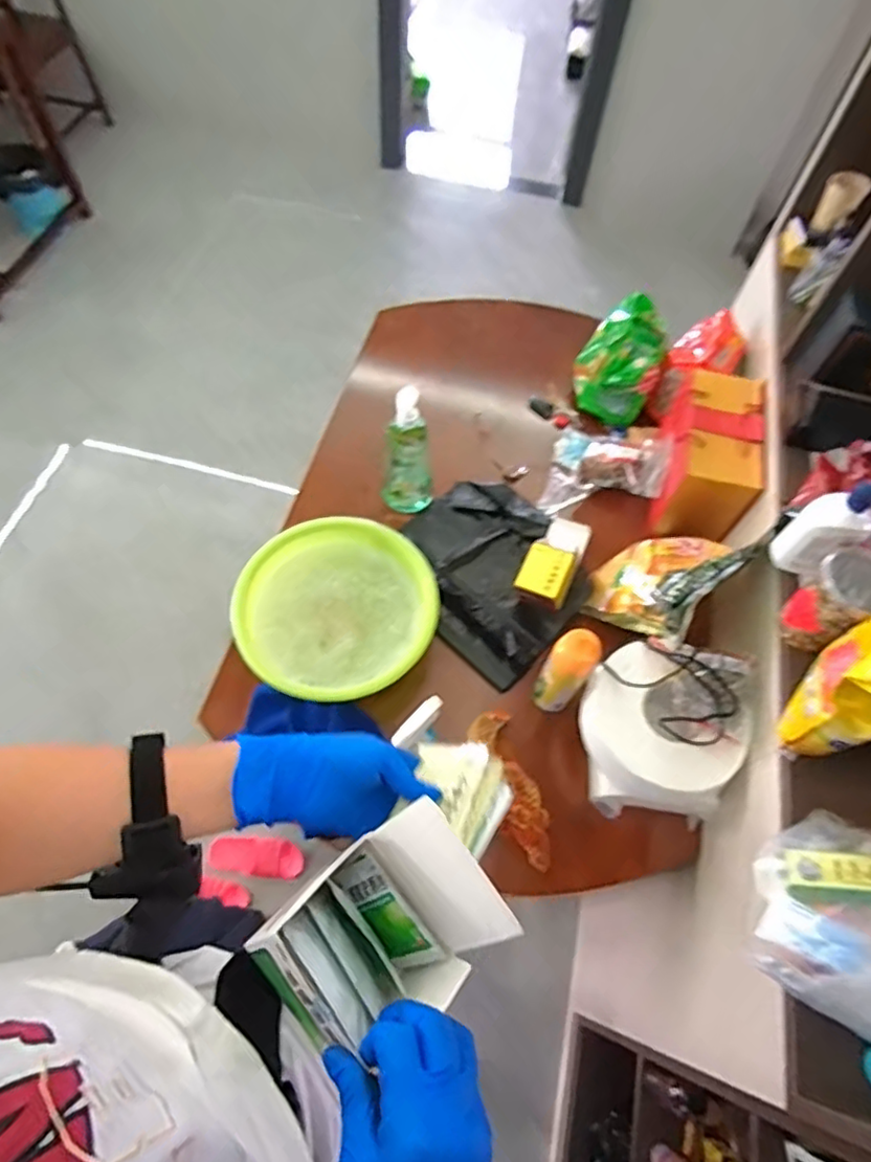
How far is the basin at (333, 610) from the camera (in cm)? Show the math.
Edges: (229, 610), (439, 610)
Actual span ≈ 36.2 cm
Span in the image = 439 - 229 = 210 px
Focal length ≈ 640 px
Depth = focal length × actual span / span in the image = 640 × 36.2 / 210 = 110.3 cm
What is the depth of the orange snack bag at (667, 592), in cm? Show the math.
Edges: (583, 610), (773, 528)
Actual span ≈ 35.7 cm
Span in the image = √((773 - 583)² + (610 - 528)²) = 207 px
Depth = focal length × actual span / span in the image = 640 × 35.7 / 207 = 110.4 cm
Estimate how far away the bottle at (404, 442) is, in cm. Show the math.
Edges: (403, 386), (409, 515)
Actual span ≈ 24.0 cm
Span in the image = √((409 - 403)² + (515 - 386)²) = 129 px
Depth = focal length × actual span / span in the image = 640 × 24.0 / 129 = 119.1 cm
